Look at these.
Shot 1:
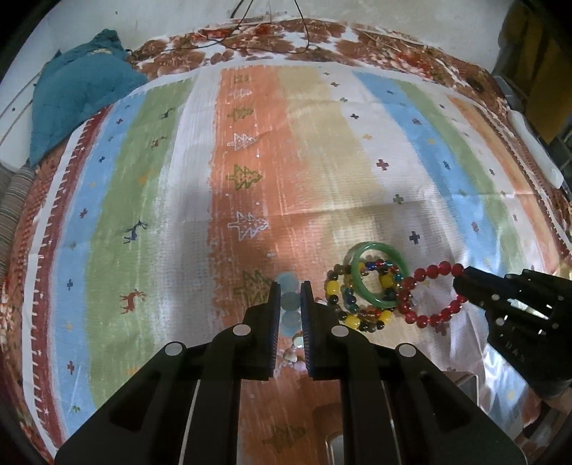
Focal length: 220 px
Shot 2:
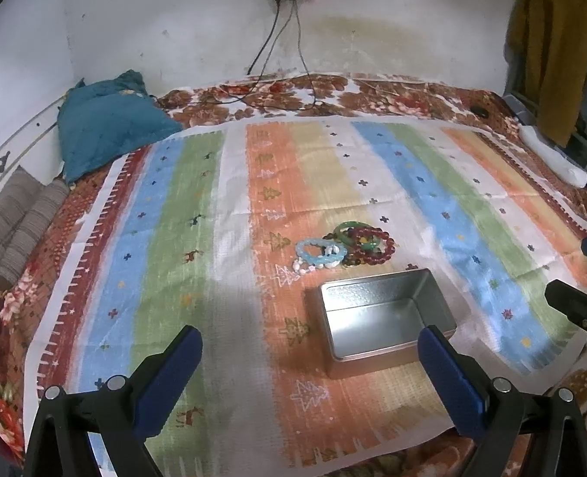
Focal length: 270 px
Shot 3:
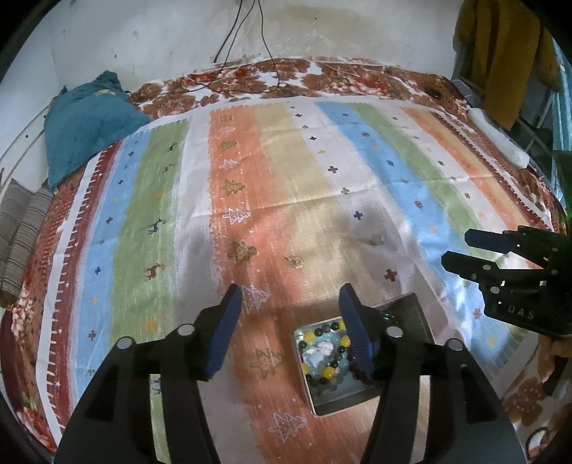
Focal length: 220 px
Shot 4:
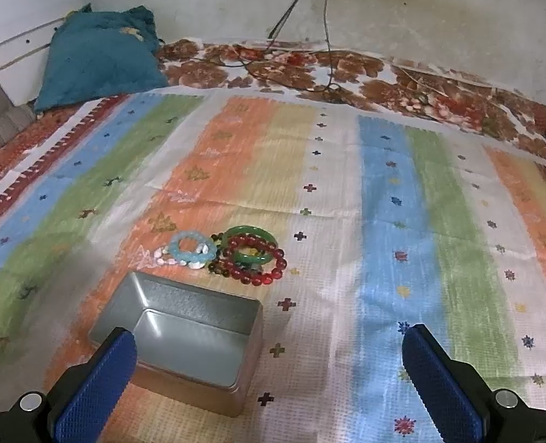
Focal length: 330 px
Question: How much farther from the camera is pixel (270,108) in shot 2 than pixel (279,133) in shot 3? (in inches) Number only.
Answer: 13.5

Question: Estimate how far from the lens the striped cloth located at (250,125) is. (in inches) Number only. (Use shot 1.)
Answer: 11.7

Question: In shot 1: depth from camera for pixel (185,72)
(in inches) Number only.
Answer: 15.1

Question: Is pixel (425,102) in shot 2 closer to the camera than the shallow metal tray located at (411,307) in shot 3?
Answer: no

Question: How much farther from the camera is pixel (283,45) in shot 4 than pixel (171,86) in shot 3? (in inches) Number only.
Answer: 15.3

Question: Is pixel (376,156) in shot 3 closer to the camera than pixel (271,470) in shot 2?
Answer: no

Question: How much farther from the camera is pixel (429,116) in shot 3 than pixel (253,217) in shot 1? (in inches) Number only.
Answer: 16.1

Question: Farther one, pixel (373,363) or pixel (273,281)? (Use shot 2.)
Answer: pixel (273,281)

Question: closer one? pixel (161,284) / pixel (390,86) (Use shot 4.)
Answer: pixel (161,284)

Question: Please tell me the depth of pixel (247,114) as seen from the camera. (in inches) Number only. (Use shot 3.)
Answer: 20.6

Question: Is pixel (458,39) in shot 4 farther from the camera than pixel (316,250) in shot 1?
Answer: yes

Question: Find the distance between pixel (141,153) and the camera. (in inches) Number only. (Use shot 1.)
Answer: 10.6

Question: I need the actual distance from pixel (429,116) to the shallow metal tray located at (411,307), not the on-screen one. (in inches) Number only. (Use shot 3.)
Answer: 32.1

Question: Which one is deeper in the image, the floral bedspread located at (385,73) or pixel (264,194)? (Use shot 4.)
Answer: floral bedspread located at (385,73)

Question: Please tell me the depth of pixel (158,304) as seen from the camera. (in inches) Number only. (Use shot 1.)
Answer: 7.3

